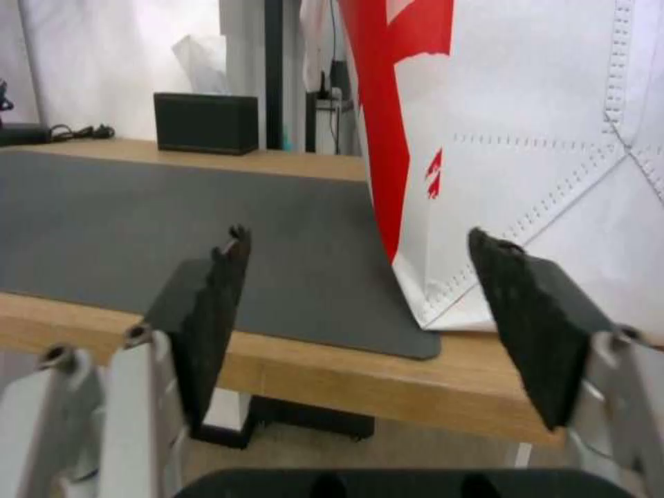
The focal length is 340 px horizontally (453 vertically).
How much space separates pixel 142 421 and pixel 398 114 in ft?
0.67

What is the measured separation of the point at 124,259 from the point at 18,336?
0.285 feet

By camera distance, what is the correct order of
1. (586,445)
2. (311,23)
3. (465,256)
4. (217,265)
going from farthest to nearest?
(311,23) → (465,256) → (217,265) → (586,445)

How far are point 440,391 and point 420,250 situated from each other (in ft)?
0.23

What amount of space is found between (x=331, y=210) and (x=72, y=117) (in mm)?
904

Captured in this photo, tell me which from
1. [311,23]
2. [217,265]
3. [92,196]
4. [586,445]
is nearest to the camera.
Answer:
[586,445]

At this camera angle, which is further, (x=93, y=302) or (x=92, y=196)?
(x=92, y=196)

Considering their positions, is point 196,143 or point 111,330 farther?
point 196,143

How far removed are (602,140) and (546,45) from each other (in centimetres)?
5.2

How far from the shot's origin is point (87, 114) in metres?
0.92

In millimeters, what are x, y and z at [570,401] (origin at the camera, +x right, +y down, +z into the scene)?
(62, 31, 88)

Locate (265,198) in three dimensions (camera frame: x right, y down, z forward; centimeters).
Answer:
(-9.9, -5.2, 48.3)

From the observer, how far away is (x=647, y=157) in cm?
19.0

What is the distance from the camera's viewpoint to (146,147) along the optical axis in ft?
2.62

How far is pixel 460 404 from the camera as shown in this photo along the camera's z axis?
0.20m

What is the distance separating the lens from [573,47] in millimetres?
187

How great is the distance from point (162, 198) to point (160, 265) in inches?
7.57

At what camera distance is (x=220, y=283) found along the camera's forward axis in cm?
10.7

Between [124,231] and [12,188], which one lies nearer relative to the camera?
[124,231]

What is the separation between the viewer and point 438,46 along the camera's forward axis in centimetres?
20.2

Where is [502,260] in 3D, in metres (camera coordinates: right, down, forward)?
(0.058, 0.004, 0.115)

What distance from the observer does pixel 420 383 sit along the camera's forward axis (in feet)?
0.65

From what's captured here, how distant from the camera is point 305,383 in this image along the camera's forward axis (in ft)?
0.68
